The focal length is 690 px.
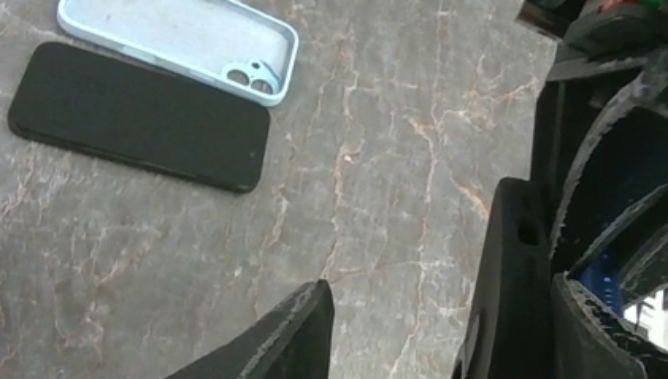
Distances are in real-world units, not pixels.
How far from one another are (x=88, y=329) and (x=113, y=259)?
0.04 m

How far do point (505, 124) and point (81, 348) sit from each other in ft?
1.23

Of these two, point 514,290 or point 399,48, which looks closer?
point 514,290

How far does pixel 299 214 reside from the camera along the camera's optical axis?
0.47 meters

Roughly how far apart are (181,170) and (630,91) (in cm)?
36.9

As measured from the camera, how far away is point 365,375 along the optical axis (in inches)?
17.23

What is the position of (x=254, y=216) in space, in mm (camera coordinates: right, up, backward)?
(-50, -18, -462)

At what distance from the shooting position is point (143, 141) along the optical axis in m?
0.45

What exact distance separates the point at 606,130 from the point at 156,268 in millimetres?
341

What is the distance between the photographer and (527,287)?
0.15 meters

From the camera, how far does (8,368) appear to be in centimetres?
37.4

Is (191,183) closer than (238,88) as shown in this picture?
Yes

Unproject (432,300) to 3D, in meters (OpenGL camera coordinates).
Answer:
(0.070, -0.079, -0.480)

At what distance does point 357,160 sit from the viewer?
513 millimetres

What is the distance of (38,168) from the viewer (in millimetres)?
428

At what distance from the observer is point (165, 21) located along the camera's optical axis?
50.2cm

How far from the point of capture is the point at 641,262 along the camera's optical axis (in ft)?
0.51

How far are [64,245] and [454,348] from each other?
252 mm

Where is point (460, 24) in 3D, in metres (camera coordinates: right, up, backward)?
(0.118, 0.153, -0.628)

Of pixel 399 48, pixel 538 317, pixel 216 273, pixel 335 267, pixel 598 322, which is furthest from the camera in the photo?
pixel 399 48

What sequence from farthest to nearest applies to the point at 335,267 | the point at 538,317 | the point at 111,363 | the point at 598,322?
the point at 335,267 → the point at 111,363 → the point at 538,317 → the point at 598,322

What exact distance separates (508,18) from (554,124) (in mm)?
508
